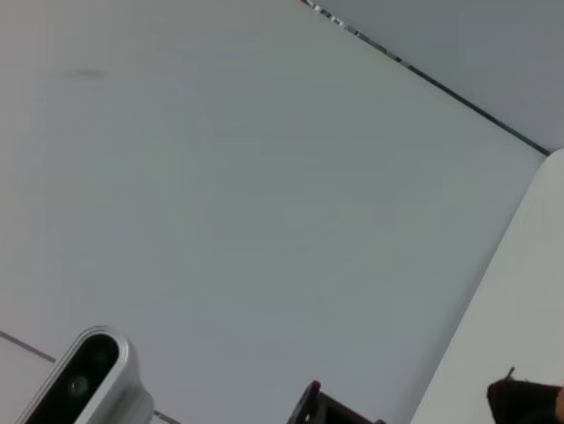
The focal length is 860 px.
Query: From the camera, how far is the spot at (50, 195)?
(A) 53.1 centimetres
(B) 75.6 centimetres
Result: B
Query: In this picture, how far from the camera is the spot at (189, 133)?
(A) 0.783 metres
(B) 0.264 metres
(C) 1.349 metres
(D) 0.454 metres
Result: A
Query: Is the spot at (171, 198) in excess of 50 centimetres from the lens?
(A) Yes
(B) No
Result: A
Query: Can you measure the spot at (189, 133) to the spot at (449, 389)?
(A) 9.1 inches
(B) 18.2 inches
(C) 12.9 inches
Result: C
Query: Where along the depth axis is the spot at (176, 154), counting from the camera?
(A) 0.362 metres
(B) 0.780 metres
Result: B
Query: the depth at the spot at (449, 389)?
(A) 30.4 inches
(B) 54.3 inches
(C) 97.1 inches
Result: A
